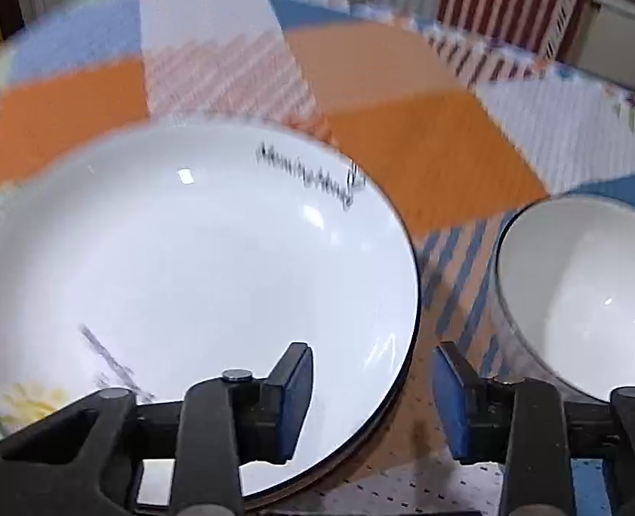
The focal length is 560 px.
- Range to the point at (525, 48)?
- 44.8 inches
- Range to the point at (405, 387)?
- 10.4 inches
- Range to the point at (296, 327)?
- 10.1 inches
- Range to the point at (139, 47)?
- 17.5 inches
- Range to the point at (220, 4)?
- 19.5 inches
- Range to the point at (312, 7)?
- 19.7 inches
